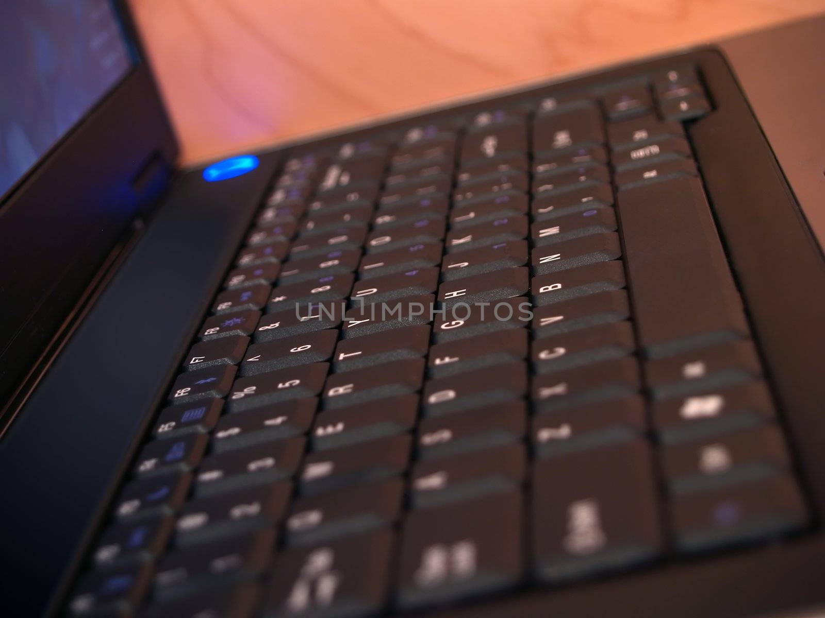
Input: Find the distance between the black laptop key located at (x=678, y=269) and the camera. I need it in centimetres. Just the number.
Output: 26.9
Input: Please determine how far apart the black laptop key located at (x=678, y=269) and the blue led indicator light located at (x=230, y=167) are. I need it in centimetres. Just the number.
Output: 17.3
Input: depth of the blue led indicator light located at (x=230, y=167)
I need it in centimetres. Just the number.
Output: 39.3
